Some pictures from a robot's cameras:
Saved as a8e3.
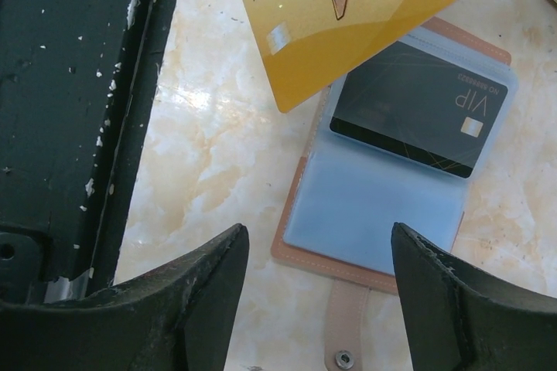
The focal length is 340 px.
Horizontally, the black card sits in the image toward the right.
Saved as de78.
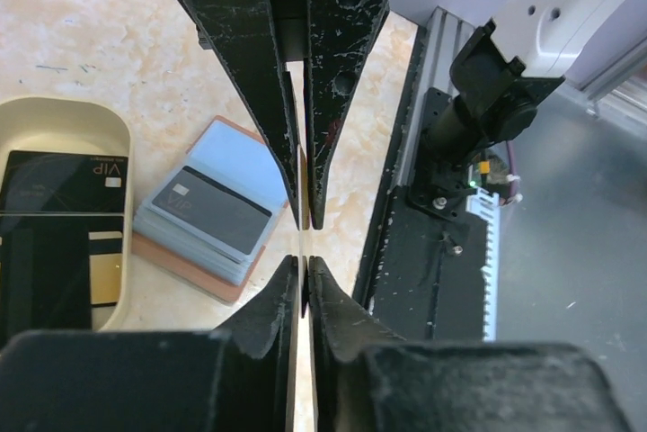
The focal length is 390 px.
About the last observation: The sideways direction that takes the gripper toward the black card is left.
